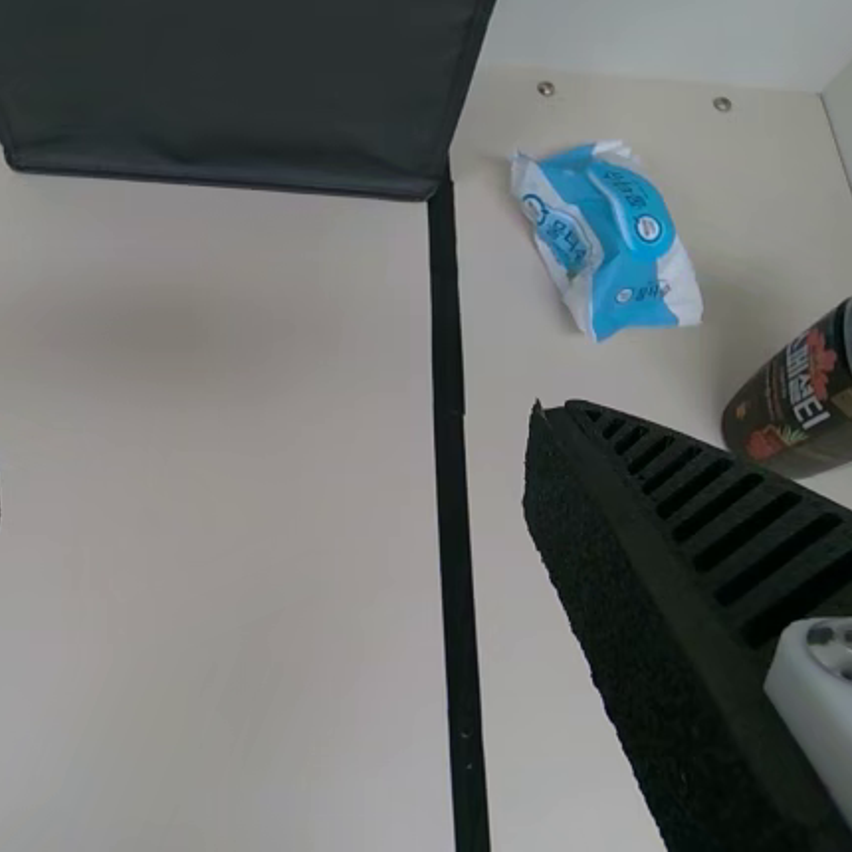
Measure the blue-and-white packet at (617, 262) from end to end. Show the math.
True size ≈ 12.9 cm
Edges: (569, 150), (644, 325)
Size in the image = sqrt((644 - 569)^2 + (325 - 150)^2) = 190 px
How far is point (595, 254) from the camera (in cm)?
47.6
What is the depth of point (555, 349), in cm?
49.6
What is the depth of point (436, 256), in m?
0.52
